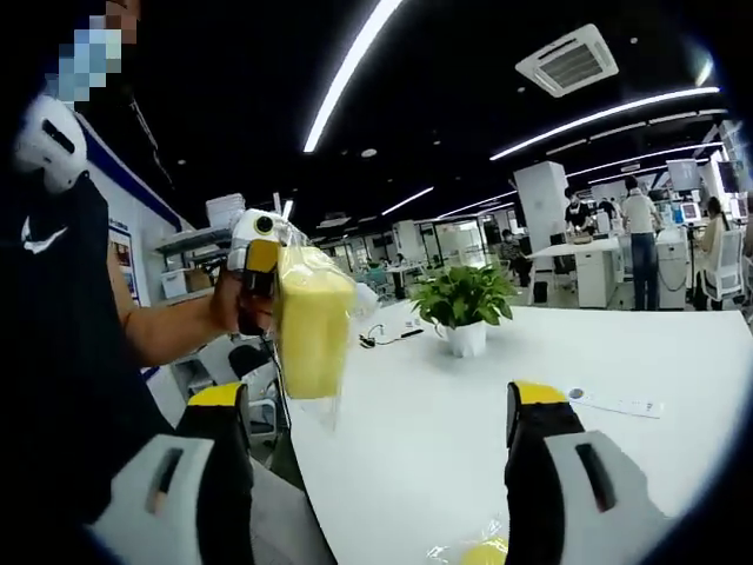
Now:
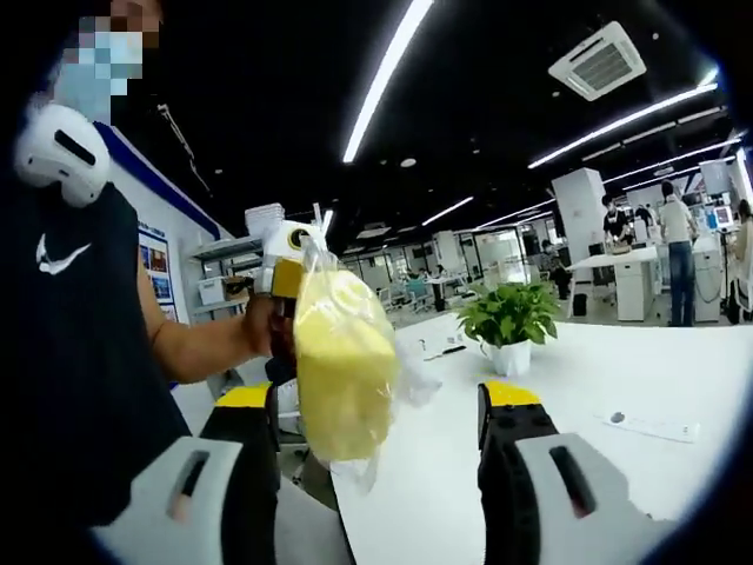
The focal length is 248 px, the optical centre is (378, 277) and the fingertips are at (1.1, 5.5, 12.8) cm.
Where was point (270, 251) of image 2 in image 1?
[238, 235]
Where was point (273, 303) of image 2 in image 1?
[242, 282]
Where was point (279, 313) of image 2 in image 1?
[250, 288]
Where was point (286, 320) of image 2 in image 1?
[254, 297]
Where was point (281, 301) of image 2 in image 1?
[252, 277]
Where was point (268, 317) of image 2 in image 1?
[237, 296]
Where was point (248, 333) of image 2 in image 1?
[216, 313]
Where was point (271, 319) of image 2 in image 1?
[239, 297]
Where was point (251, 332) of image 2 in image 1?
[219, 311]
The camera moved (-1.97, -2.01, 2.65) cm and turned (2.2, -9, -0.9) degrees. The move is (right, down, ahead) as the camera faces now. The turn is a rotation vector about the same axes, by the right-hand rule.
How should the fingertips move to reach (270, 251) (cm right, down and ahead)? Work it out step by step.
Same point in image 1: (238, 235)
Lens distortion: too large to triangulate
Depth by eye ≈ 25.6 cm
Right of the camera ≈ -12.0 cm
Down from the camera ≈ -2.9 cm
From the fingertips = (right, down, depth) - fingertips = (-12.0, -2.9, 25.6) - (1.1, 5.5, 12.8) = (-13.1, -8.4, 12.8) cm
Would closing now pinch that exact spot? no
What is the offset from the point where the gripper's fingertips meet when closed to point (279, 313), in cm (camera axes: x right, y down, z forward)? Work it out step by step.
Same point in image 1: (250, 288)
Lens distortion: too large to triangulate
Depth by eye ≈ 25.2 cm
Right of the camera ≈ -10.7 cm
Down from the camera ≈ 3.9 cm
From the fingertips = (right, down, depth) - fingertips = (-10.7, 3.9, 25.2) - (1.1, 5.5, 12.8) = (-11.8, -1.6, 12.4) cm
Would closing now pinch that exact spot? no
